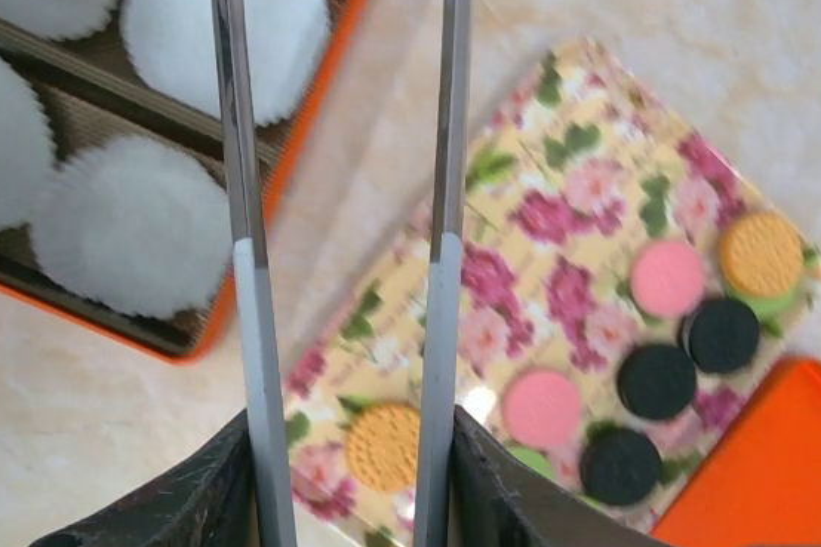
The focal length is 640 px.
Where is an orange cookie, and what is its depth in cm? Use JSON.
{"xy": [384, 432], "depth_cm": 34.3}
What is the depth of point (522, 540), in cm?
7.4
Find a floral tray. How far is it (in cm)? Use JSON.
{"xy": [597, 177], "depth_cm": 36.4}
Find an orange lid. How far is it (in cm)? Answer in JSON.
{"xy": [815, 479], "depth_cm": 39.2}
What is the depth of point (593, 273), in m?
0.364
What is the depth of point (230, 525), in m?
0.094
